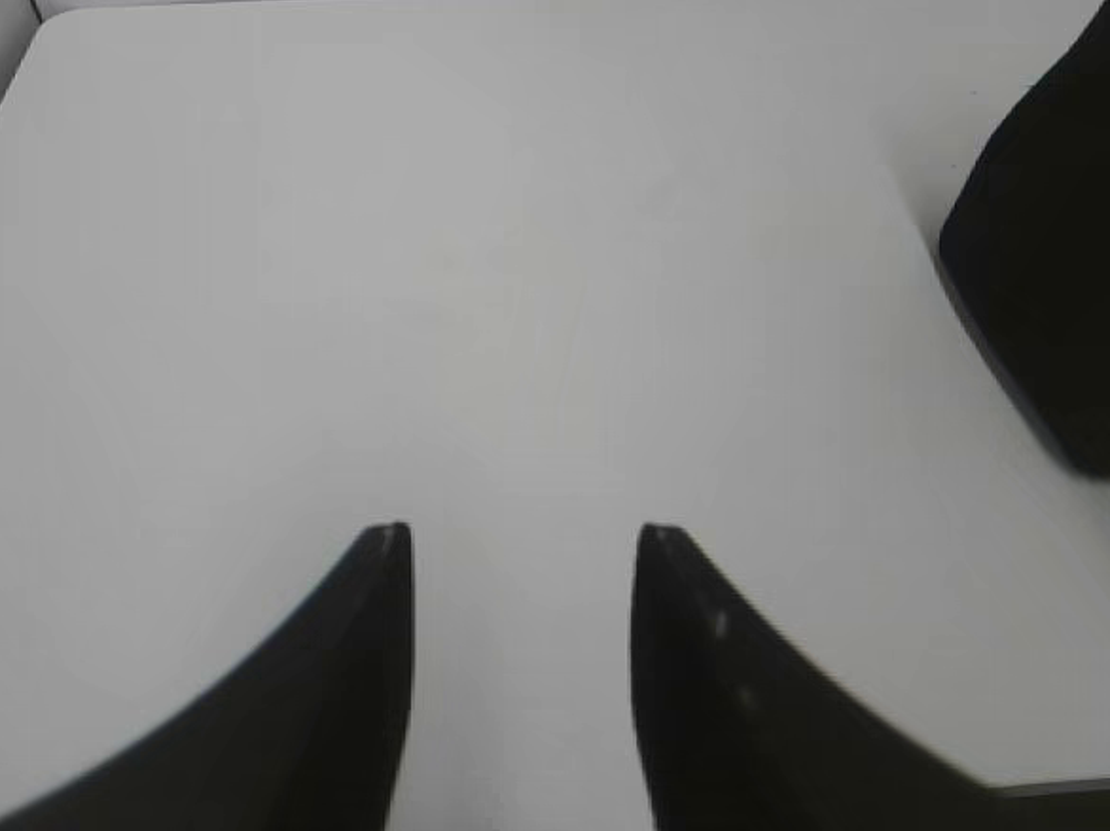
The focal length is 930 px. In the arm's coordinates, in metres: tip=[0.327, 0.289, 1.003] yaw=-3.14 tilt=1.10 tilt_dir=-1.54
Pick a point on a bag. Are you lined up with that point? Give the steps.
Bag: at (1044, 284)
Where the gripper would land if lowered straight down: below the image
Offset right in the image ≈ 0.195 m
Offset up in the image ≈ 0.206 m
Image right, in the arm's axes = (cos(yaw), sin(yaw)) = (cos(-3.14), sin(-3.14)) = (-1.000, -0.002)
Image up, in the arm's axes = (-sin(yaw), cos(yaw)) = (0.002, -1.000)
Move = offset right × image right + offset up × image up = 0.195 × (-1.000, -0.002) + 0.206 × (0.002, -1.000) = (-0.195, -0.206) m
New position = tip + move = (0.327, 0.289) + (-0.195, -0.206) = (0.132, 0.083) m
Length of the move = √((-0.195)² + (-0.206)²) = 0.284 m
Lined up (within 0.02 m)? 0.284 ≥ 0.02, so no
